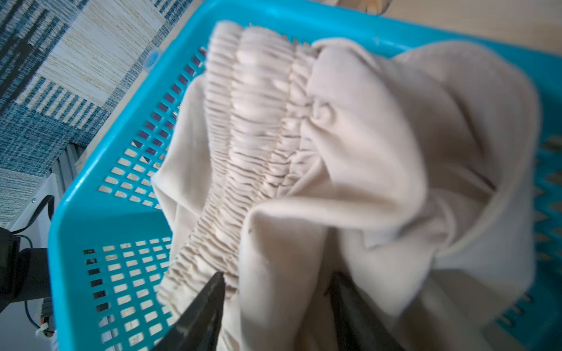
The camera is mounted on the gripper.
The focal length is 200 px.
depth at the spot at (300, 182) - 81 millimeters
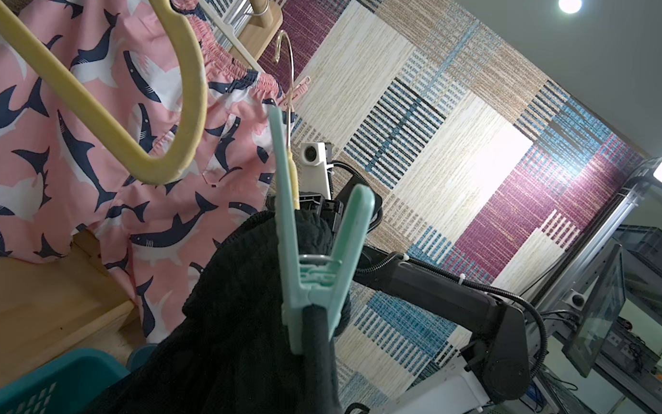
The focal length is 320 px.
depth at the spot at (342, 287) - 97 millimeters
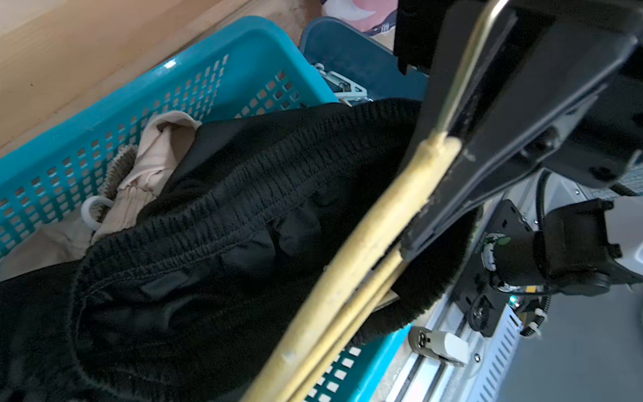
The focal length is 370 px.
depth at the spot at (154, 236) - 182 millimeters
